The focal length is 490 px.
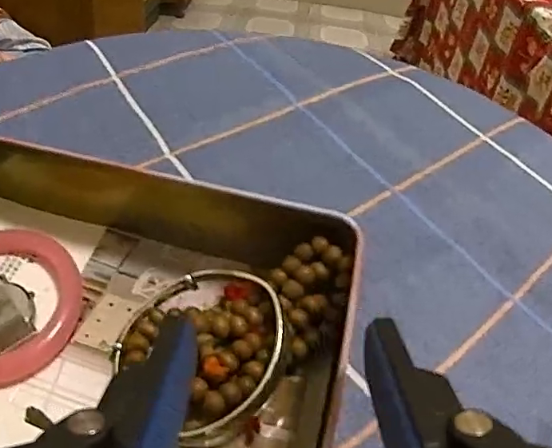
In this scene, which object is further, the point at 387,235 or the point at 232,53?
the point at 232,53

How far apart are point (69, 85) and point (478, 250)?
27.7cm

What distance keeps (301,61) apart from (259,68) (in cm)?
3.4

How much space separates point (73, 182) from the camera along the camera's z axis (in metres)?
0.20

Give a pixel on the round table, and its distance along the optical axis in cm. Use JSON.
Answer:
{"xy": [447, 181], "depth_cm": 27.4}

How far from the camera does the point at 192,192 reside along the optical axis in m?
0.19

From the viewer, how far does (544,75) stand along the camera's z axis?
1.994 ft

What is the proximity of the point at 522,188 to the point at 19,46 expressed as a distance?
3.708 feet

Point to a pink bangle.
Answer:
(25, 309)

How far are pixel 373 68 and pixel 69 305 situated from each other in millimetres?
276

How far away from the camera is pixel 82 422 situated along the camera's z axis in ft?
0.24

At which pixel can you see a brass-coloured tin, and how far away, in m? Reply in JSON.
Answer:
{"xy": [160, 197], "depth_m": 0.198}

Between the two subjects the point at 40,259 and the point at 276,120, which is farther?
the point at 276,120

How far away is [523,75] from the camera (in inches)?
26.88

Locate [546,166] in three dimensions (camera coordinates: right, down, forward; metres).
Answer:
(0.180, -0.037, 0.290)

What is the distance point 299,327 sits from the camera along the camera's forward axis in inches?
6.72

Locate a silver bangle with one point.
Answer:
(209, 341)

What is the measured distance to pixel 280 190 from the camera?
0.850ft

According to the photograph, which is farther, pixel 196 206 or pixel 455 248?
pixel 455 248

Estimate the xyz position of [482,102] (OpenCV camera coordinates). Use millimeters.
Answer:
(157, -91, 339)

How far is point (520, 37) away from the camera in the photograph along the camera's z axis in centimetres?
69.0
